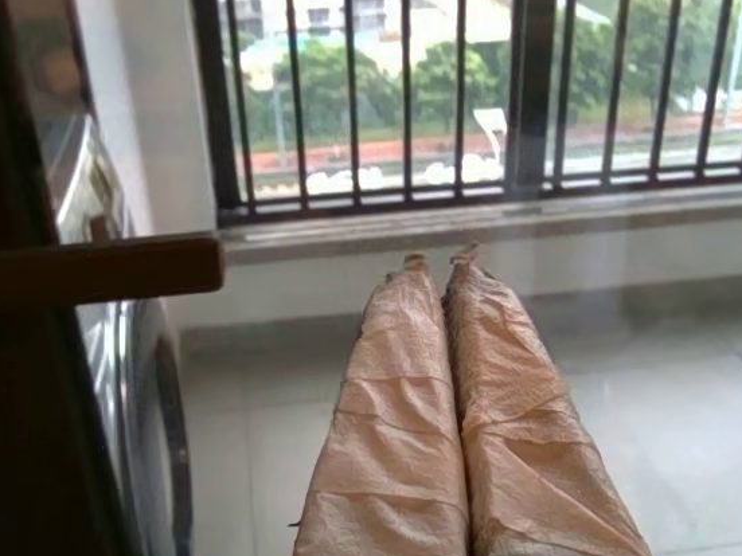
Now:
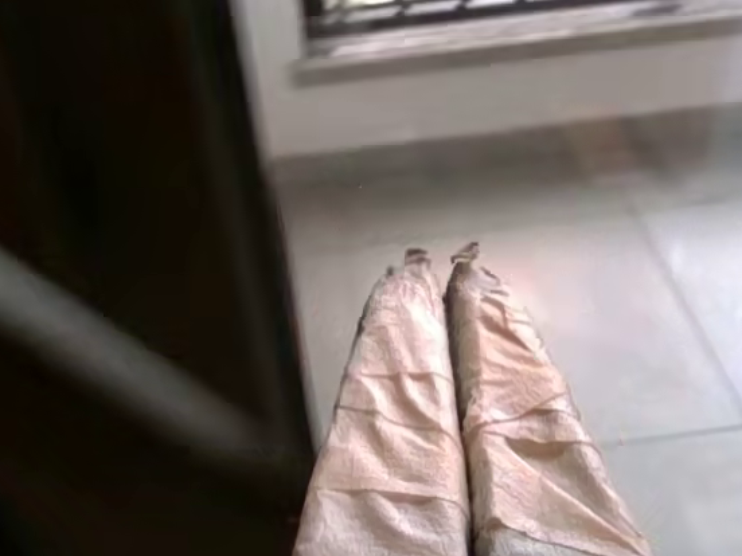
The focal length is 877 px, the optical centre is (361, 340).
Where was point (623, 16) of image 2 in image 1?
[492, 215]
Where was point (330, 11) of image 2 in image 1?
[242, 203]
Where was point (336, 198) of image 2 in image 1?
[243, 361]
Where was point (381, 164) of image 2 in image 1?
[283, 332]
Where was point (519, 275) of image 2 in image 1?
hidden
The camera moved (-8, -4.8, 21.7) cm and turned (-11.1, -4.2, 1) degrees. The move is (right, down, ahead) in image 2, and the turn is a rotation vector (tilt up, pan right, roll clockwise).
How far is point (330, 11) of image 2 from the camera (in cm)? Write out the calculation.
In image 1: (242, 203)
Lens distortion: small
Without the rotation = (242, 203) rotated by (11.1, 4.2, -1) degrees = (299, 25)
Parallax in x = 299 - 330 = -31 px
Pixels from centre = 299 - 361 = -62 px
Depth = (focal length * move right - pixels from centre * move ahead) / parallax = (877 * (-8) - (-62) * 21.7) / (-31) = (-7016 - (-1345.4)) / (-31) = -5670.6 / (-31) = 182.9 cm
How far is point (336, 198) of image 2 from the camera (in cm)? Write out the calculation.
In image 1: (243, 361)
Lens distortion: small
Without the rotation = (243, 361) rotated by (11.1, 4.2, -1) degrees = (306, 192)
Parallax in x = 306 - 336 = -30 px
Pixels from centre = 306 - 361 = -55 px
Depth = (focal length * move right - pixels from centre * move ahead) / parallax = (877 * (-8) - (-55) * 21.7) / (-30) = (-7016 - (-1193.5)) / (-30) = -5822.5 / (-30) = 194.1 cm
